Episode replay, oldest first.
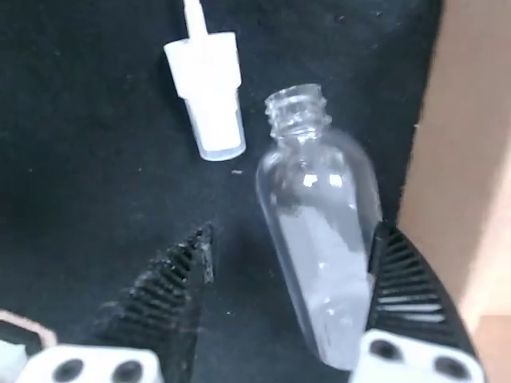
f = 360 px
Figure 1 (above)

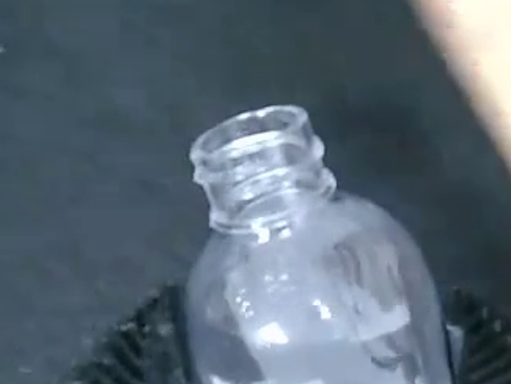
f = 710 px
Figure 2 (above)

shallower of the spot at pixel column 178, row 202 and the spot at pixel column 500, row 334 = spot at pixel column 500, row 334
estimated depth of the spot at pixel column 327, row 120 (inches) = 5.2
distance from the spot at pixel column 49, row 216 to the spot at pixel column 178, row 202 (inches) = 1.0
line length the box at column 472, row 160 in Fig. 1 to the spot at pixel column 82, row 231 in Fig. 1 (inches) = 5.9
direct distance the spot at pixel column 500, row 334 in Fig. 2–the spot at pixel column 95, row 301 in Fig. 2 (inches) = 3.3
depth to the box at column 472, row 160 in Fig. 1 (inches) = 4.3
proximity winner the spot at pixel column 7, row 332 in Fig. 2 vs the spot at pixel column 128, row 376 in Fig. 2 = spot at pixel column 128, row 376 in Fig. 2
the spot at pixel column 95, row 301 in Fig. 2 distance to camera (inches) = 6.0
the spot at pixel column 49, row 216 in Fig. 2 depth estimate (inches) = 5.7
